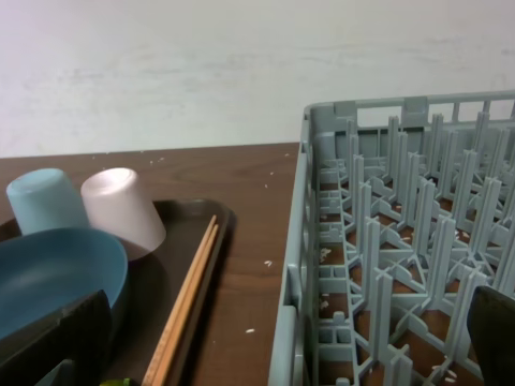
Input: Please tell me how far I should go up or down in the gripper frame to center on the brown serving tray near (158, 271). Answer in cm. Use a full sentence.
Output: For the arm to point straight at the brown serving tray near (158, 271), its up/down shift in the tool frame is 15.2 cm down.
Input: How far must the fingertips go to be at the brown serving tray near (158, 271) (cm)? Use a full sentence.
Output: The brown serving tray near (158, 271) is located 29.9 cm from the end effector's fingertips.
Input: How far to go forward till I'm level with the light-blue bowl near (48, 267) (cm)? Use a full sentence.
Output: Only counting the approach direction, the light-blue bowl near (48, 267) is forward of the fingertip plane by 21.8 cm.
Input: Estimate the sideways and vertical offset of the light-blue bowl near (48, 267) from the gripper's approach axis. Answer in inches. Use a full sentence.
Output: To center the light-blue bowl near (48, 267) on the tool axis, the gripper moves 10.0 in to the left and 5.8 in down.
